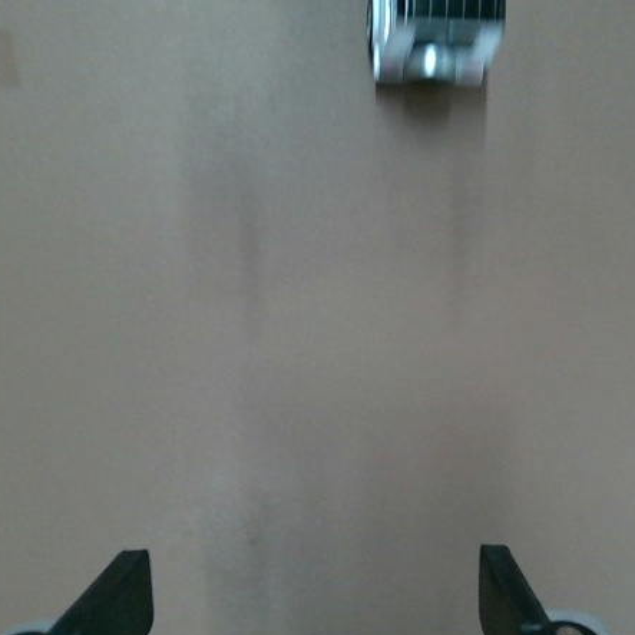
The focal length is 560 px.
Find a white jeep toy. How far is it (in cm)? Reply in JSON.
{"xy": [433, 45], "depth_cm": 22.3}
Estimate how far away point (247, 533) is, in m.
0.281
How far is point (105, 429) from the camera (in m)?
0.267
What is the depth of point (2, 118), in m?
0.242
